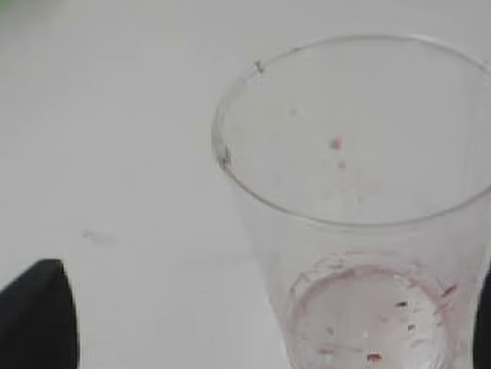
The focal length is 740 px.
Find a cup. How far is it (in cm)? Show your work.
Pixel: (367, 150)
Opposite edges: (335, 38), (456, 367)
Apparent span = √((456 - 335)² + (367 - 38)²) = 351 px
Real span ≈ 10.6 cm
Depth = focal length × real span / apparent span = 740 × 10.6 / 351 = 22.3 cm
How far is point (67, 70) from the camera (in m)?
0.358
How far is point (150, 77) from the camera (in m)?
0.348
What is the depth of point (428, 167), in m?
0.225
